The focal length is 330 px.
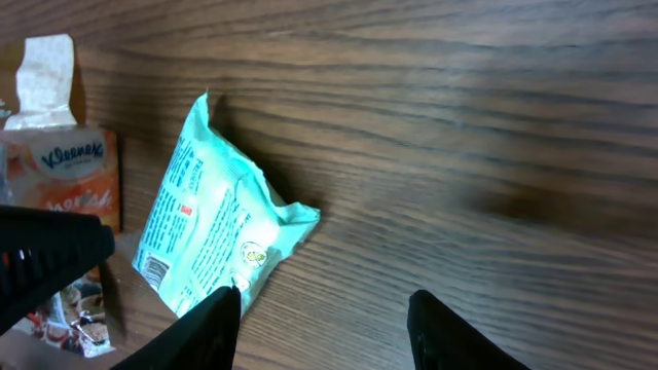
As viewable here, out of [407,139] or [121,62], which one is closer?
[407,139]

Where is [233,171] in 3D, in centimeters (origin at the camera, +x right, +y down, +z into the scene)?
(-3.8, -0.5, 13.7)

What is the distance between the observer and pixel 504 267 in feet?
0.392

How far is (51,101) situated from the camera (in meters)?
0.205

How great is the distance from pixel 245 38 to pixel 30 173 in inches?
5.10

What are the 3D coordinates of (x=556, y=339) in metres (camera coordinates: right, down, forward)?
(0.081, 0.055, 0.116)

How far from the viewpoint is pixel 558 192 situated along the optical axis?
4.22 inches

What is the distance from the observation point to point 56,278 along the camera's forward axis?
143mm

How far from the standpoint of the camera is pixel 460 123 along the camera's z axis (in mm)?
116

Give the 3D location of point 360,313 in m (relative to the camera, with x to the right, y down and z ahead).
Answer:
(0.016, 0.059, 0.152)

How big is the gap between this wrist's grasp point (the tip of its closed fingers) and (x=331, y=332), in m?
0.076

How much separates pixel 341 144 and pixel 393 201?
0.031m

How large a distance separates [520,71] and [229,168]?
0.111 metres

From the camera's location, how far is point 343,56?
130mm

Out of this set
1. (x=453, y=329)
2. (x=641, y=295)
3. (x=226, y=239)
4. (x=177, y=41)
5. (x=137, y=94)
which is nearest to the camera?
(x=453, y=329)

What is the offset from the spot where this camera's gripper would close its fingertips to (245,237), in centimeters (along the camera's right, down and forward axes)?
(-3.3, -1.3, 4.2)

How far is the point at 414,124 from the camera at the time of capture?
0.123 metres

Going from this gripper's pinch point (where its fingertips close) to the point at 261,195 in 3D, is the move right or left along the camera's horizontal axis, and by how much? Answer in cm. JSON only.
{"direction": "left", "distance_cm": 2.5}

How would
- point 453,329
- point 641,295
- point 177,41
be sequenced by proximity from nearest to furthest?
point 453,329 → point 641,295 → point 177,41

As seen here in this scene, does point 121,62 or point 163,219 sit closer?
point 163,219

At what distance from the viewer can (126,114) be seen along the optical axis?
19.7 centimetres

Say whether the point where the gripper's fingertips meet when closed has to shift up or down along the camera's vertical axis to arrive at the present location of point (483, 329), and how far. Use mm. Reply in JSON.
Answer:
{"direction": "down", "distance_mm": 21}

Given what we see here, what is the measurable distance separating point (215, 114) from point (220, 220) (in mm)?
55

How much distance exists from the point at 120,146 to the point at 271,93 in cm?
12.0

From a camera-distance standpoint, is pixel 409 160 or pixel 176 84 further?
pixel 176 84

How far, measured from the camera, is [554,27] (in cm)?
9.9

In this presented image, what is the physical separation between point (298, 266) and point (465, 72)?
11.0 centimetres
